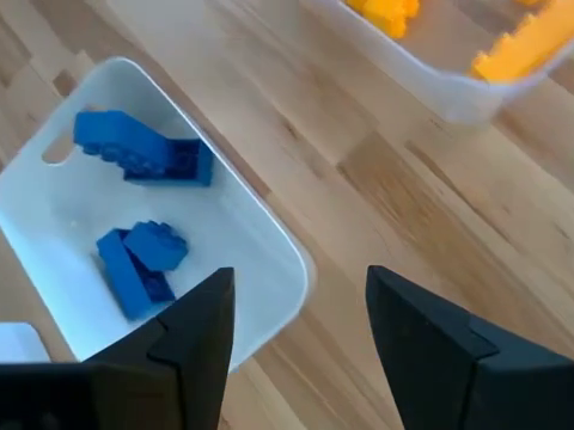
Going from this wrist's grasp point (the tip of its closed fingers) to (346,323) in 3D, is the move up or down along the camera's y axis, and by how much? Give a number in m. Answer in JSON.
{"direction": "down", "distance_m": 0.053}

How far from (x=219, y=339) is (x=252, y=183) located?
213 mm

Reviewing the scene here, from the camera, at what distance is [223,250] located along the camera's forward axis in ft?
0.932

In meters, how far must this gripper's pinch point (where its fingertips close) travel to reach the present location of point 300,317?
0.167

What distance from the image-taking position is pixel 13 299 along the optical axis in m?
0.330

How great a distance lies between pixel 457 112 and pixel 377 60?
0.219ft

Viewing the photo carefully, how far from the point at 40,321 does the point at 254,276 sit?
200mm

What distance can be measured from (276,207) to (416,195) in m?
0.096

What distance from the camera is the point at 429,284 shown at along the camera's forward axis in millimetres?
252

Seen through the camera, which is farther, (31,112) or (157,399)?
(31,112)

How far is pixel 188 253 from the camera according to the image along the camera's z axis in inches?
11.43

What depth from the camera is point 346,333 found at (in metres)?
0.260

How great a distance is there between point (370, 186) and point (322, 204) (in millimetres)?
35

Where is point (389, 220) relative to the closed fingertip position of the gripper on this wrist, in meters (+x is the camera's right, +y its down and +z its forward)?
(0.063, -0.015, 0.154)

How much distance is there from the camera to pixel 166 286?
285 mm

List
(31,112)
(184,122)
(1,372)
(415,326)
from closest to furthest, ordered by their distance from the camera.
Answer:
(1,372), (415,326), (184,122), (31,112)

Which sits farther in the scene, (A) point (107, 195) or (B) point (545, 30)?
(A) point (107, 195)

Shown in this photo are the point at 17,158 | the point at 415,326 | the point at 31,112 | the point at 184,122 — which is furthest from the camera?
the point at 31,112

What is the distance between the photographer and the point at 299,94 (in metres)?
0.290

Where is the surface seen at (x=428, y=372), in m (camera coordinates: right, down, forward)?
(0.027, 0.030, 0.074)

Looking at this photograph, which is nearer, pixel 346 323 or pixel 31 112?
pixel 346 323

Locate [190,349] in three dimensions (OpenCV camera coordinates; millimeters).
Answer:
(-16, 22, 63)

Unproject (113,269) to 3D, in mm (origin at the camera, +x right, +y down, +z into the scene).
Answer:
(-124, 39, 269)

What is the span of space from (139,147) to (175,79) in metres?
0.107

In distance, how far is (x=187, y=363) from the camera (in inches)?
2.42

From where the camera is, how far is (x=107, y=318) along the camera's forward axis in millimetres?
257

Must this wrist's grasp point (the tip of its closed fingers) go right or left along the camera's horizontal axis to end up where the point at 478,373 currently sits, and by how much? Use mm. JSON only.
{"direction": "right", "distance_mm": 25}
